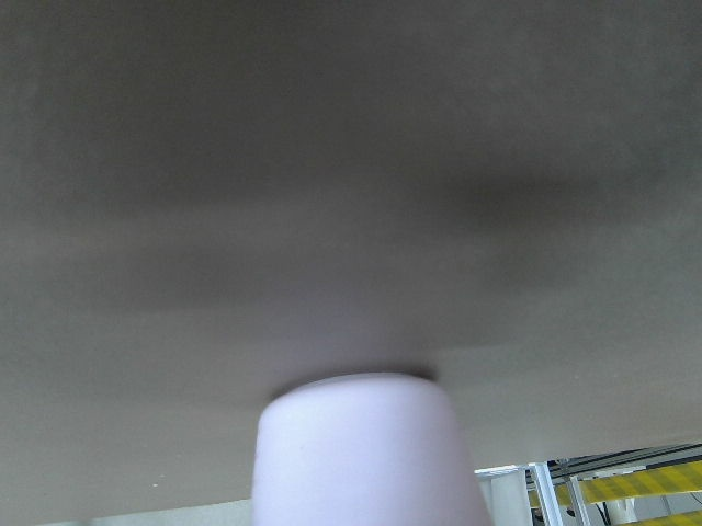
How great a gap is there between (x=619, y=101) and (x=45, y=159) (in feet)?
0.189

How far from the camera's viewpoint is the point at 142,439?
0.589 feet

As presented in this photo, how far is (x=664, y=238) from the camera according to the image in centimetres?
8.3

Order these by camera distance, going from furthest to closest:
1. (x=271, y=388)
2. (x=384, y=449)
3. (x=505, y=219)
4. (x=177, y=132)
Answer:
(x=271, y=388) > (x=384, y=449) > (x=505, y=219) > (x=177, y=132)

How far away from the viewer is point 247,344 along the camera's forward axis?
0.104 metres

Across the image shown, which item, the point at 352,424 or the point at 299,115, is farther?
the point at 352,424

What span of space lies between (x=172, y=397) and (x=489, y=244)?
95mm

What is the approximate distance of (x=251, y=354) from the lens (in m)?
0.110

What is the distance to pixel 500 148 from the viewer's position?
57 millimetres

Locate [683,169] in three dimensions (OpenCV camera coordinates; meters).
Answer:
(0.043, -0.012, 0.065)

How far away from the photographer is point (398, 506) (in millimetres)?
100

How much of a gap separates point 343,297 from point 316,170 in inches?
1.43

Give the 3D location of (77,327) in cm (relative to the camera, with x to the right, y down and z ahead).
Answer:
(-4.6, 1.0, 8.6)

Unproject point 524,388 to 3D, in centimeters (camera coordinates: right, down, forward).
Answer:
(6.2, 4.4, 18.2)

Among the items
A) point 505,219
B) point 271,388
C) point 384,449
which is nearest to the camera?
point 505,219

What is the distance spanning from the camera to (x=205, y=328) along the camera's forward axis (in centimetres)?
9.3

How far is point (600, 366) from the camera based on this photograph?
165 millimetres

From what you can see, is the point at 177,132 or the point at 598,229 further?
the point at 598,229

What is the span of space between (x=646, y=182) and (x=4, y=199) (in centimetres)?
7.7

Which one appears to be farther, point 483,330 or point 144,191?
point 483,330

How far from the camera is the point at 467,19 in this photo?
0.041 metres

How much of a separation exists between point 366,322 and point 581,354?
7.9 centimetres

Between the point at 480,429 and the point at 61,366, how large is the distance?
21.2 centimetres
